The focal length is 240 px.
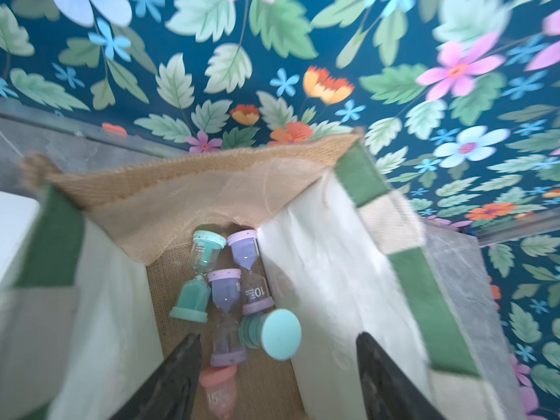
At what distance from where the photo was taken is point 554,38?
22.3 cm

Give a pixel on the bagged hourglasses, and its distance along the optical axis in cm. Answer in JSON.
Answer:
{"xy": [227, 291], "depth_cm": 29.4}

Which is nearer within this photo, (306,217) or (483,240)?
(306,217)

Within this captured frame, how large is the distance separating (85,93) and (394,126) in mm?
412

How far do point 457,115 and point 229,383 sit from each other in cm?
41.5

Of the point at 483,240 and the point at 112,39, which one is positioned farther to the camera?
the point at 483,240

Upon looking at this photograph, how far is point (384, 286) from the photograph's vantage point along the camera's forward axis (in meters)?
0.186

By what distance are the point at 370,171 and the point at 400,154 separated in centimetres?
25.5

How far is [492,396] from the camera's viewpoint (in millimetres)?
133

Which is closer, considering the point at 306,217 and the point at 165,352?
the point at 306,217

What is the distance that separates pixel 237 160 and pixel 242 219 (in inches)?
7.21

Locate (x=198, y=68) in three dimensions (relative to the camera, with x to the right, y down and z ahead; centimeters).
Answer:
(-9.3, -15.2, 27.1)

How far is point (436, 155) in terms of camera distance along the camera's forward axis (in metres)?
0.372

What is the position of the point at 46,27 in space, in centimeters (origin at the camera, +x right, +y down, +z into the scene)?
(-23.5, -17.3, 24.1)

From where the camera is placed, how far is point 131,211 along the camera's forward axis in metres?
0.137

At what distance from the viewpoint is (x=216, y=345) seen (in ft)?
0.904

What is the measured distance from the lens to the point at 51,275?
0.300ft

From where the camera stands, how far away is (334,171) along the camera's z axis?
18.6 cm
